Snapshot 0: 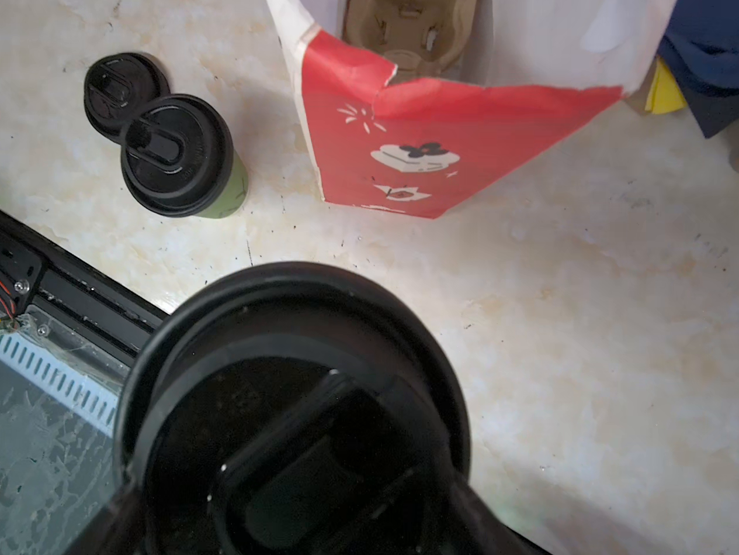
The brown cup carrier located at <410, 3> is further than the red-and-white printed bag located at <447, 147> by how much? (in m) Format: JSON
{"value_m": 0.210}
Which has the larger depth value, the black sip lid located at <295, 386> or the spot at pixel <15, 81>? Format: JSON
{"value": "spot at pixel <15, 81>"}
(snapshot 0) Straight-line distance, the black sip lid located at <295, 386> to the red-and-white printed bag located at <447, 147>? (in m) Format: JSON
{"value_m": 0.127}
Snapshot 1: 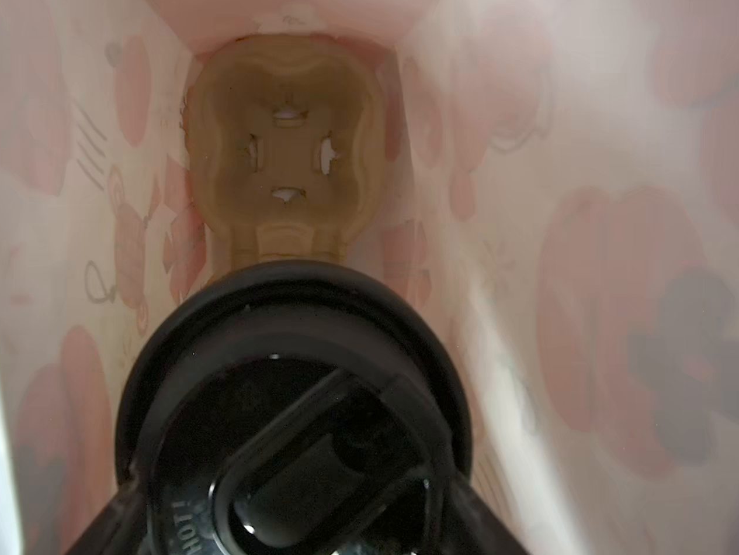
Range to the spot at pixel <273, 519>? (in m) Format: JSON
{"value_m": 0.085}
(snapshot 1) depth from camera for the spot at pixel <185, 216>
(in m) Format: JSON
{"value_m": 0.204}
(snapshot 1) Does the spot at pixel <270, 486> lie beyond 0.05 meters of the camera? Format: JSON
{"value": true}
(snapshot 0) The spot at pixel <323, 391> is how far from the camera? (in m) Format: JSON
{"value_m": 0.083}
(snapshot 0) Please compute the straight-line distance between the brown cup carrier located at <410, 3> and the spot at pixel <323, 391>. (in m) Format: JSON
{"value_m": 0.410}
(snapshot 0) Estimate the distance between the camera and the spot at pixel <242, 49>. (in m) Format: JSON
{"value_m": 0.386}
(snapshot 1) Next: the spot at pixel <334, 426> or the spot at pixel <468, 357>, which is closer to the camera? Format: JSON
{"value": "spot at pixel <334, 426>"}
